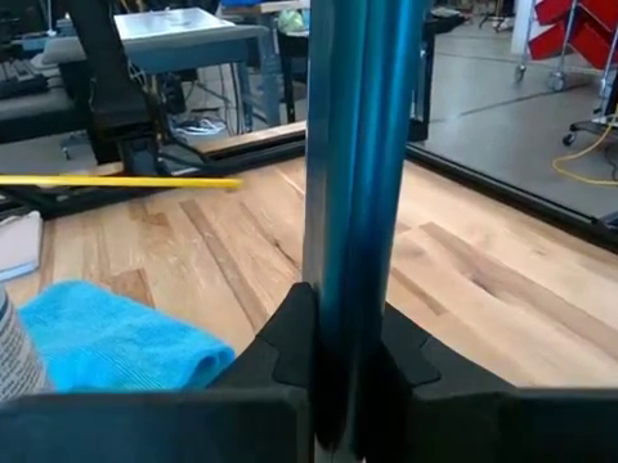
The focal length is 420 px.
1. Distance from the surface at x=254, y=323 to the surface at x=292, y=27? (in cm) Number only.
277.7
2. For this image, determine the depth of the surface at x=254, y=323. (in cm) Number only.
36.0
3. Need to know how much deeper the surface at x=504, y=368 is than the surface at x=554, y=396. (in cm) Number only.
27.2
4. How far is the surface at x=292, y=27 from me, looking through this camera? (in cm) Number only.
274.5
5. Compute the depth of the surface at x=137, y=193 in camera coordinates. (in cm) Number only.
61.3
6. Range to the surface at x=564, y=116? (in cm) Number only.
405.9
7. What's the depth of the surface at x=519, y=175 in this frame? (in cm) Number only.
296.4
